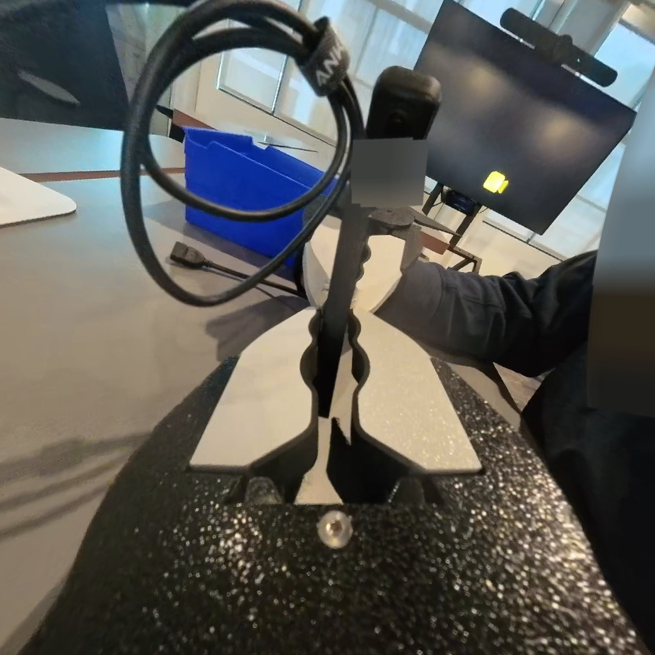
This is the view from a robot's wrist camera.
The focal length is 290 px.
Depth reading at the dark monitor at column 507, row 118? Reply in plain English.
219.0 cm or so.
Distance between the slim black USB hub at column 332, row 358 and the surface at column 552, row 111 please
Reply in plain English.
My estimate is 306.9 cm.
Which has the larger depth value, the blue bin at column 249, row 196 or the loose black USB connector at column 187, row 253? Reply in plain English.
The blue bin is farther.
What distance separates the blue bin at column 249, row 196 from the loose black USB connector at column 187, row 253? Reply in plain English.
Approximately 10.7 cm.
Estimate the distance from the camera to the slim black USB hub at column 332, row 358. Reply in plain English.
About 12.6 cm from the camera.
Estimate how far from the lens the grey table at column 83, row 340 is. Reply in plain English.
Somewhere near 18.0 cm.
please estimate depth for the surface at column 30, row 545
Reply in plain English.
About 10.6 cm from the camera.
